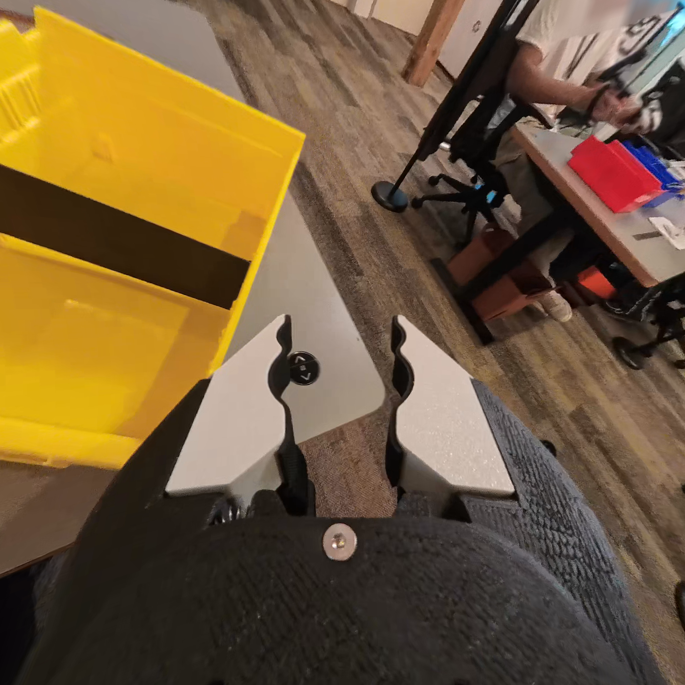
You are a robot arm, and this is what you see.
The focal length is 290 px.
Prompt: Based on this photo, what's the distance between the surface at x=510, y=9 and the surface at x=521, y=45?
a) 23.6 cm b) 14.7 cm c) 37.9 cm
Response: b)

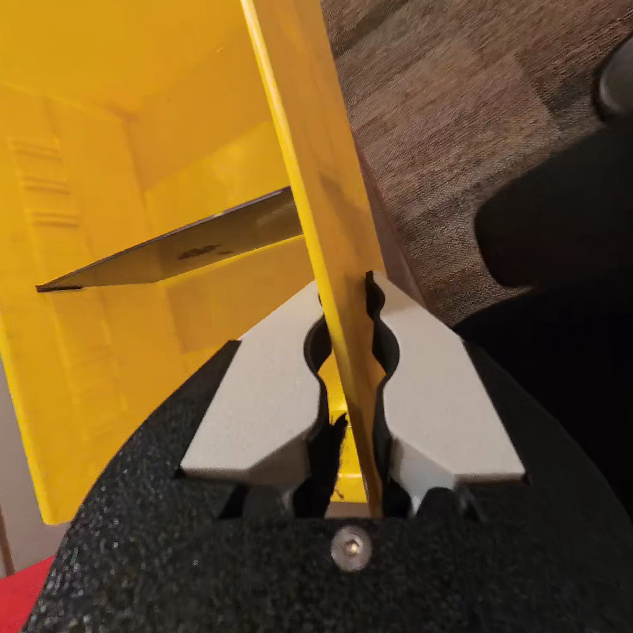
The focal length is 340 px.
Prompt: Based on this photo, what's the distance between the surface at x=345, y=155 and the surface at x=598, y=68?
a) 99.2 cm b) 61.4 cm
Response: a)

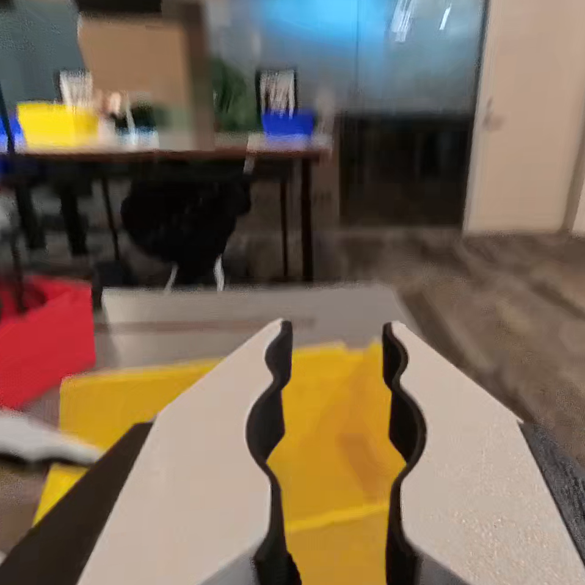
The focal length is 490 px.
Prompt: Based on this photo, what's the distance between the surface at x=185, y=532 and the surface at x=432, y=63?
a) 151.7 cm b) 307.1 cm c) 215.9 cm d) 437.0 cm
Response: d)

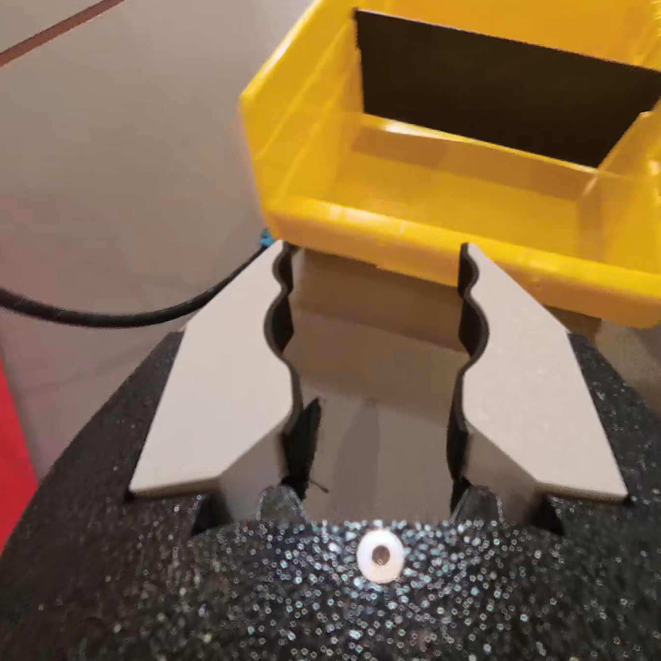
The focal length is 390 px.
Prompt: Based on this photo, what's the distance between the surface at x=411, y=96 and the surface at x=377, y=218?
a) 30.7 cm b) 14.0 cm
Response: b)

